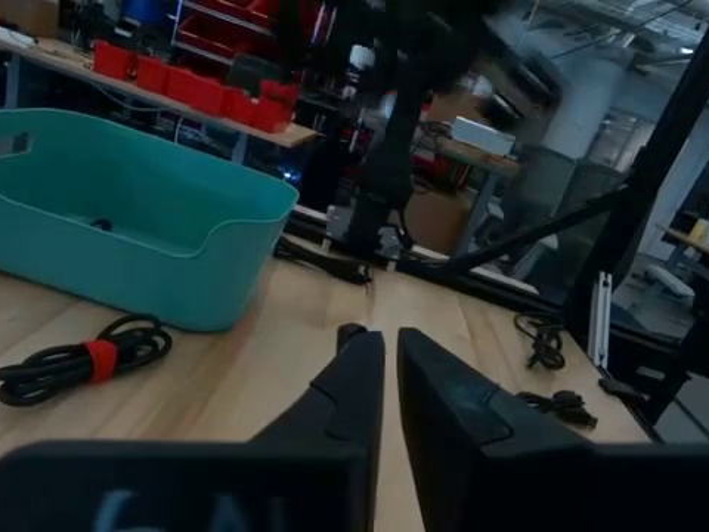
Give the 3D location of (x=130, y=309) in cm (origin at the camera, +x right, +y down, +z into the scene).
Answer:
(-19.0, 3.7, 40.4)

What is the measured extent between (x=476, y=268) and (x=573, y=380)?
0.915 ft

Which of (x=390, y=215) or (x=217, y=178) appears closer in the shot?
(x=217, y=178)

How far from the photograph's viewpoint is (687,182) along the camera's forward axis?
14.526ft

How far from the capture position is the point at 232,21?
335.1 centimetres

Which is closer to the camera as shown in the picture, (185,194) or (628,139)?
(185,194)

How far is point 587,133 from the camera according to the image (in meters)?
4.590

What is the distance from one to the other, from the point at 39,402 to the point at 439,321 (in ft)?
1.525

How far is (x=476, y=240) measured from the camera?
2.495m

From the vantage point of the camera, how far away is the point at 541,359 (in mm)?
621

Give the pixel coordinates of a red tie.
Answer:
[102, 359]

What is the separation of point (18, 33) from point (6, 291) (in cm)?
276.1

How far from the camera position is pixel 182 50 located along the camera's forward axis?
3370mm

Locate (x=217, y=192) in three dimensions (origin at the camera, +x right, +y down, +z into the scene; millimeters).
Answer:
(-152, -81, 532)

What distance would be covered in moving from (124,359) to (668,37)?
17.890 ft

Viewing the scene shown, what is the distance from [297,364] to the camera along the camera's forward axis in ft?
1.417

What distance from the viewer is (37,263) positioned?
38.7 centimetres

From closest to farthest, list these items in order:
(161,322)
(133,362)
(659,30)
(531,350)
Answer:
(133,362), (161,322), (531,350), (659,30)
